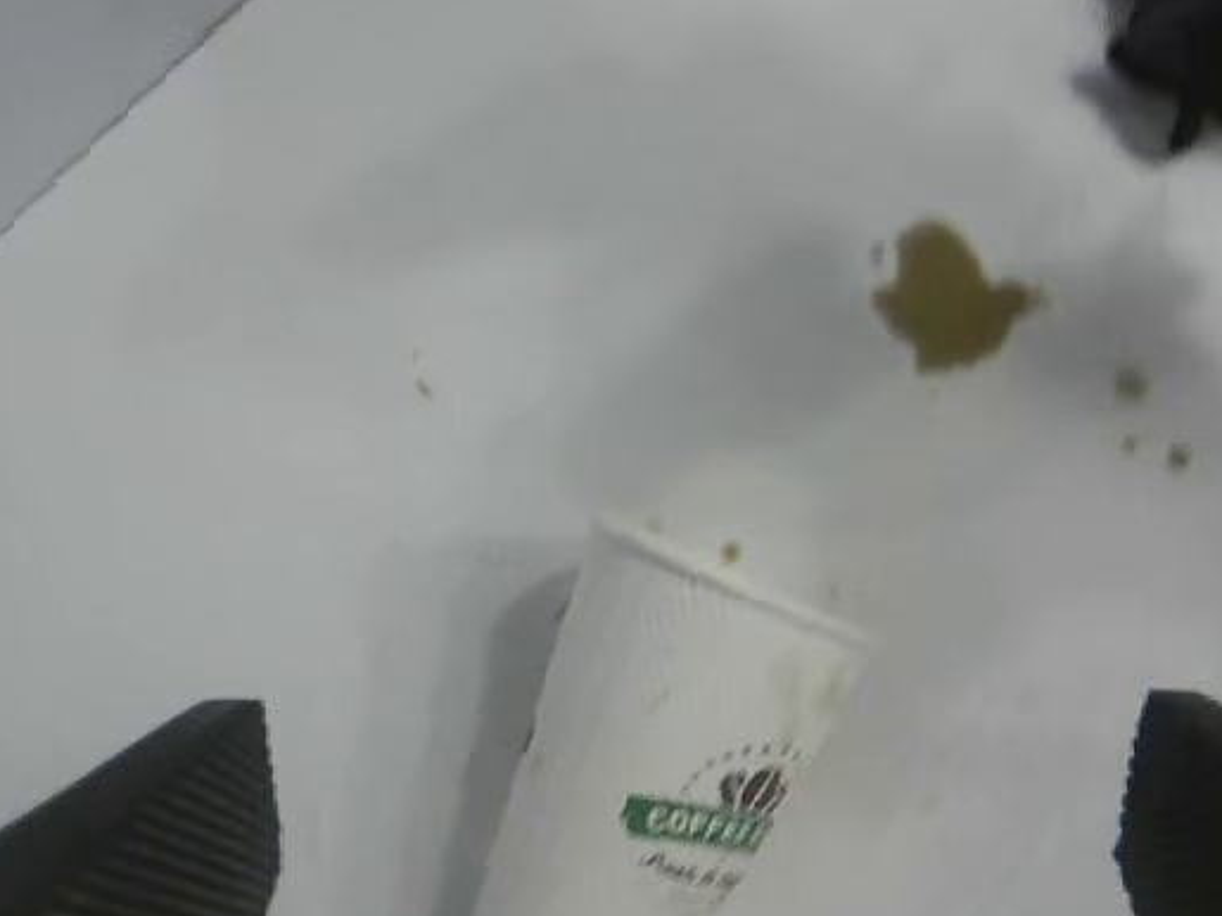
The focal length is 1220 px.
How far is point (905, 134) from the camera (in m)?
0.38
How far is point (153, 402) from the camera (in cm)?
41.4
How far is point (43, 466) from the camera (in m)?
0.41
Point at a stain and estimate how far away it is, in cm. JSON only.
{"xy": [943, 304], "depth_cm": 37.4}
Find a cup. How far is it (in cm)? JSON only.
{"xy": [694, 691], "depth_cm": 28.4}
